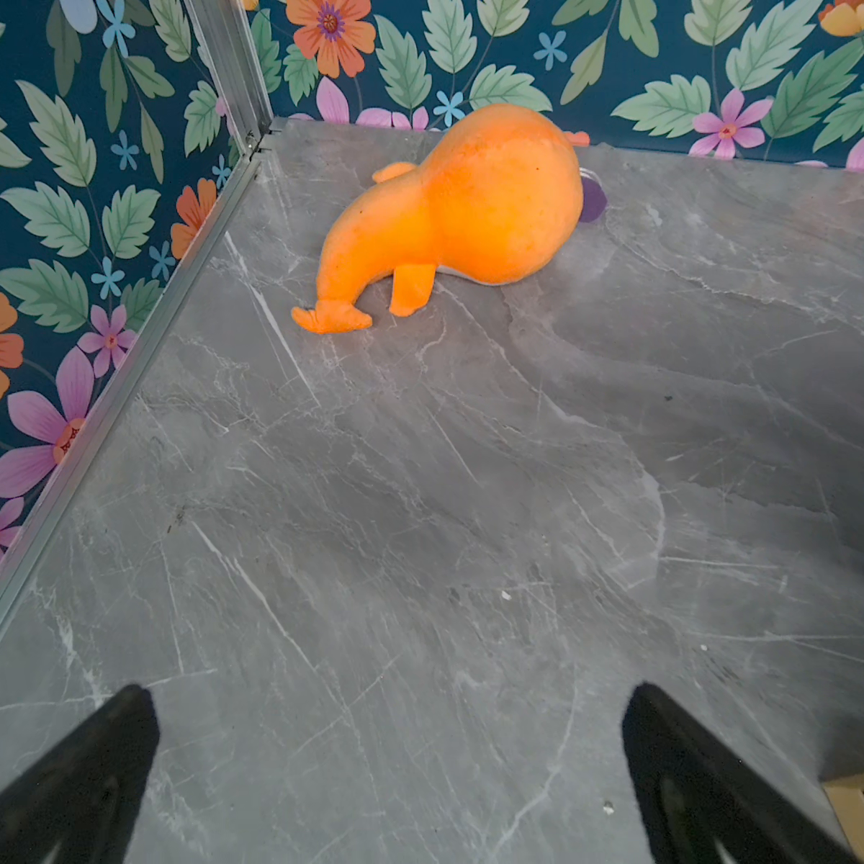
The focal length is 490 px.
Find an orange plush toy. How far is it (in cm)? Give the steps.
Location: (475, 214)
Opposite edges: (296, 321), (573, 149)
Span in the image = sqrt((573 - 296)^2 + (321 - 149)^2) = 326 px
Real span ≈ 22.6 cm
Depth = focal length * real span / span in the image = 490 * 22.6 / 326 = 34.0 cm
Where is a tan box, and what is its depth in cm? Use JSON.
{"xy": [845, 790], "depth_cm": 22.3}
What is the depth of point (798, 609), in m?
0.27
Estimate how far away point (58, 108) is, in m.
0.35
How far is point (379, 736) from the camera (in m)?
0.26
